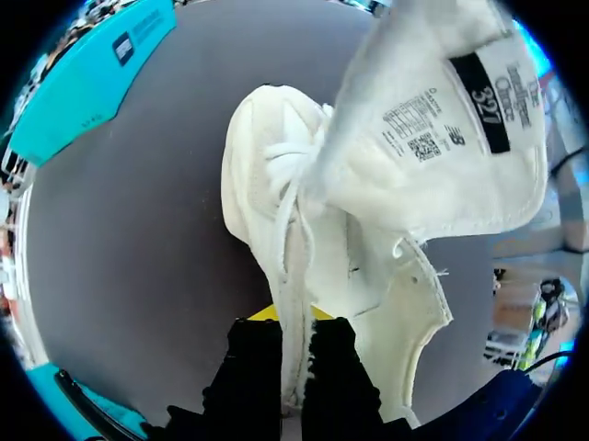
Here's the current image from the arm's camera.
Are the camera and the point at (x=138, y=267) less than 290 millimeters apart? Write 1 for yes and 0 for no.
1
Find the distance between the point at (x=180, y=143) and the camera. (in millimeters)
167 millimeters.
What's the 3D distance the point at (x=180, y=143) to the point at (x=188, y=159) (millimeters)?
24 millimeters.
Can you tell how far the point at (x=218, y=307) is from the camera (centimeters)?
15 centimeters.
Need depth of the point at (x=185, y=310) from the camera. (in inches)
6 inches.
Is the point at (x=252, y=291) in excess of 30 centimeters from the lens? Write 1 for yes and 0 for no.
0
